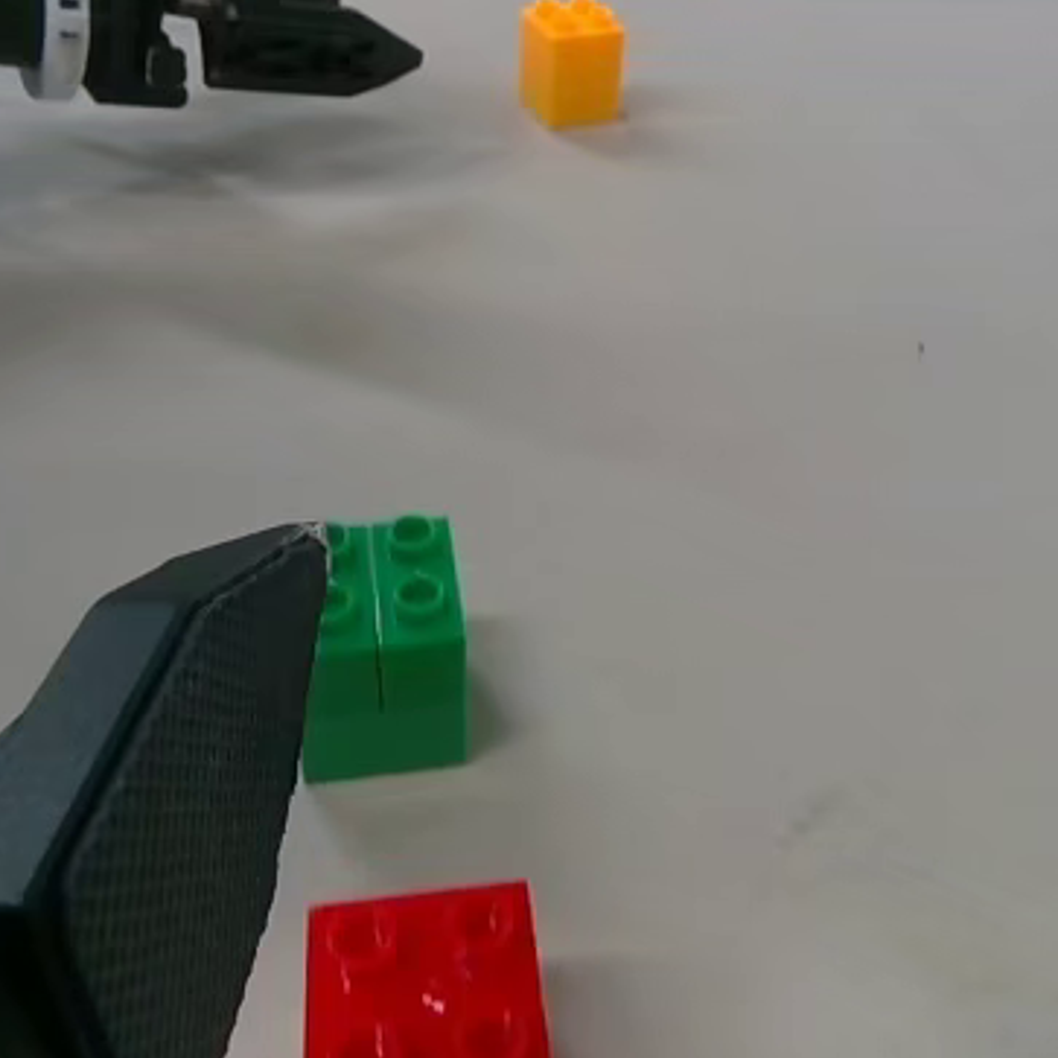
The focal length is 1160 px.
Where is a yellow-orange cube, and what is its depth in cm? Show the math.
Location: (566, 39)
Opposite edges: (523, 61), (622, 61)
Apparent span = 622 - 523 = 99 px
Actual span ≈ 3.9 cm
Depth = focal length * actual span / apparent span = 1160 * 3.9 / 99 = 45.7 cm
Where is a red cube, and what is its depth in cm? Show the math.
Location: (426, 1001)
Opposite edges: (307, 1006), (543, 1006)
Apparent span = 543 - 307 = 236 px
Actual span ≈ 3.1 cm
Depth = focal length * actual span / apparent span = 1160 * 3.1 / 236 = 15.2 cm
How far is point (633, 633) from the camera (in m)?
0.249
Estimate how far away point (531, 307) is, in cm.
34.7
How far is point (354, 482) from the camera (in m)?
0.278
